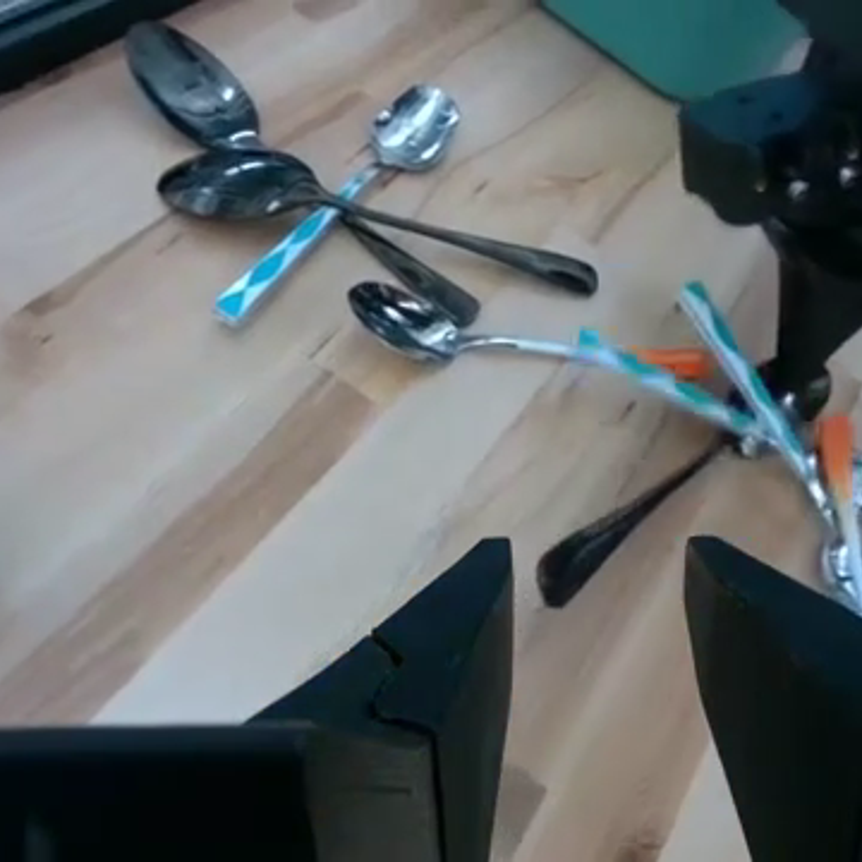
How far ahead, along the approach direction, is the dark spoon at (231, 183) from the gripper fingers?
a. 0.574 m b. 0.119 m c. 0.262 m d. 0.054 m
c. 0.262 m
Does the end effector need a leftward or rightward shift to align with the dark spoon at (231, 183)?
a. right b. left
b. left
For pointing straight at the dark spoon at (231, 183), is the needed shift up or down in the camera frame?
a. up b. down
a. up
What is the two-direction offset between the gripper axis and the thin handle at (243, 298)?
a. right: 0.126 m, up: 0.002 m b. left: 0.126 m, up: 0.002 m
b. left: 0.126 m, up: 0.002 m
